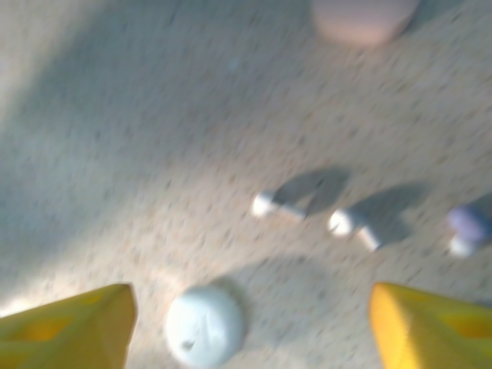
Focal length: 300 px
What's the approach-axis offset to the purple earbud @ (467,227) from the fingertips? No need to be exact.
6 cm more.
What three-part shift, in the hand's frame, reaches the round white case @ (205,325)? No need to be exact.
3 cm to the left, 8 cm down and 5 cm forward from the fingertips.
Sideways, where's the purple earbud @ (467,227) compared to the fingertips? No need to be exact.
Roughly 11 cm to the right.
